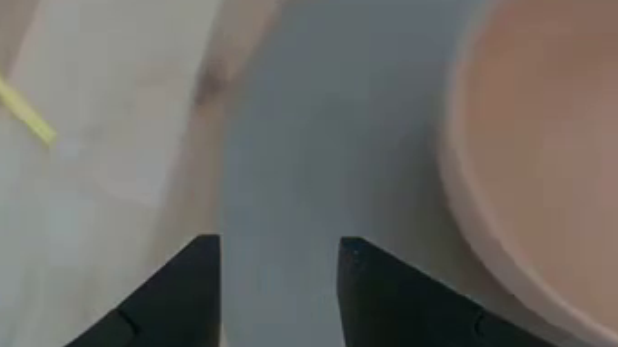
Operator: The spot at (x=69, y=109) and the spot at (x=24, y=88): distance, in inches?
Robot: approximately 1 inch
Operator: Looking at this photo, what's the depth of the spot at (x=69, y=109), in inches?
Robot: approximately 10 inches
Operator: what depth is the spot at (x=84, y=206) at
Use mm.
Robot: approximately 246 millimeters
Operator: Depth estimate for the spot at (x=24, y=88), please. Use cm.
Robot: approximately 26 centimeters
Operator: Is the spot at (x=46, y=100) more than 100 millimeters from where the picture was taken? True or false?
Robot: true
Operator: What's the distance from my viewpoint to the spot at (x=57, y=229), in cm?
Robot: approximately 24 centimeters
